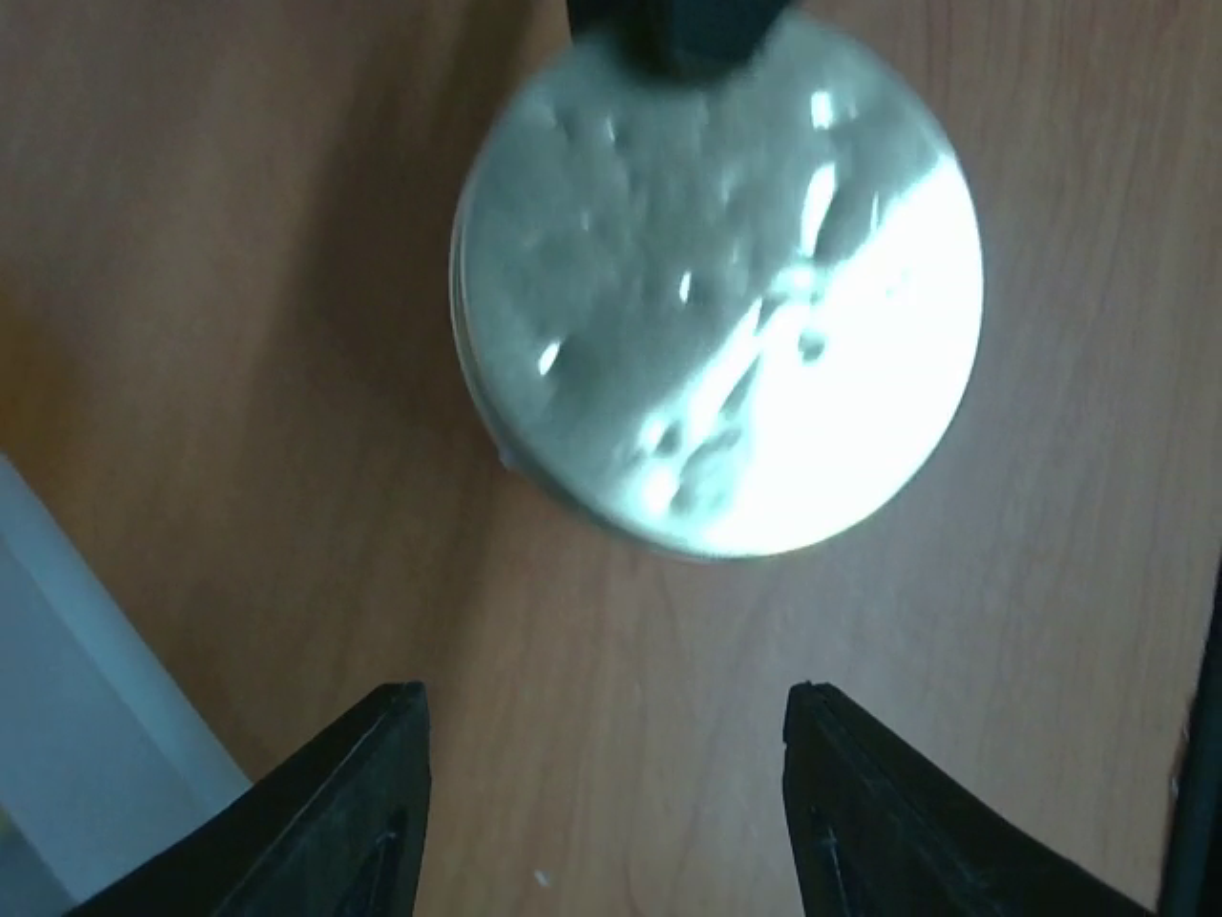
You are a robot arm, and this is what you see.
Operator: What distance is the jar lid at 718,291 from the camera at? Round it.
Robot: I'd say 0.11 meters.
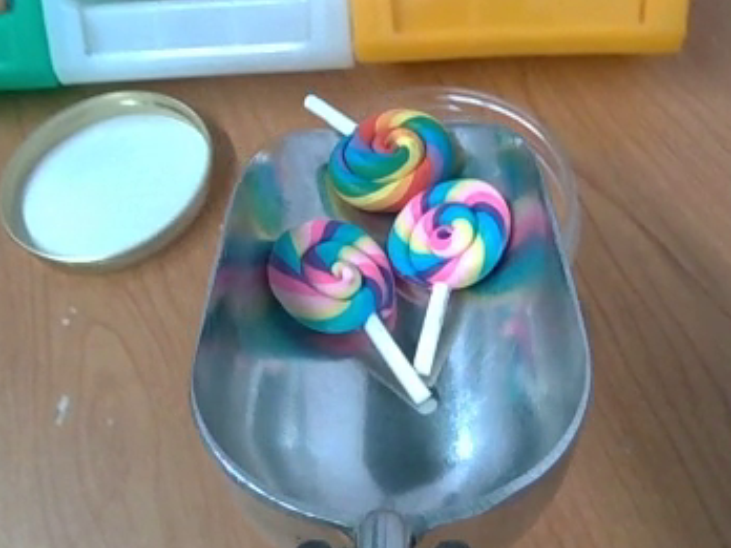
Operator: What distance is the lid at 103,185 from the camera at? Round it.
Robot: I'd say 0.33 meters.
